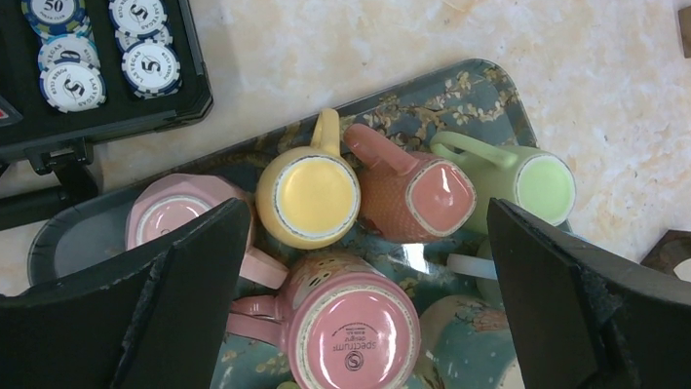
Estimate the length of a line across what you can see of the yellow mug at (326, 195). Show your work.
Real span ≈ 6.5 cm
Edge pixels: (284, 153), (353, 222)
Span in pixels = √((353 - 284)² + (222 - 153)²) = 98 px
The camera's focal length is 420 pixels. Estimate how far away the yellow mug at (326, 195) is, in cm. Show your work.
Depth = focal length × real span / span in pixels = 420 × 6.5 / 98 = 27.9 cm
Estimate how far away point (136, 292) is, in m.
0.078
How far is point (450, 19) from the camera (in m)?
0.432
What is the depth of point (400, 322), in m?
0.267
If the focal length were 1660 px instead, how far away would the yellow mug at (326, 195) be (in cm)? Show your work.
Depth = focal length × real span / span in pixels = 1660 × 6.5 / 98 = 110.1 cm
